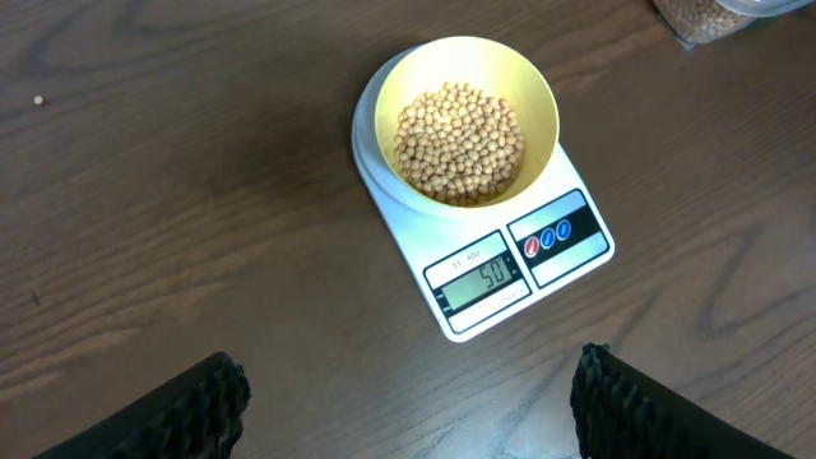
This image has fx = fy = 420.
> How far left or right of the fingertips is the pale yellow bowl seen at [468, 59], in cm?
right: 4.0 centimetres
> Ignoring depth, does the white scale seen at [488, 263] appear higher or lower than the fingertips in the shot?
higher
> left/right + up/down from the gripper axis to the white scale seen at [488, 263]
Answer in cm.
right: 5.9 centimetres, down: 8.8 centimetres
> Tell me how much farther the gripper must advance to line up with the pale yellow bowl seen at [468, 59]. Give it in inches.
approximately 9.5 inches
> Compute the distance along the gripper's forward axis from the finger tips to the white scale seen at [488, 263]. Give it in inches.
approximately 7.8 inches
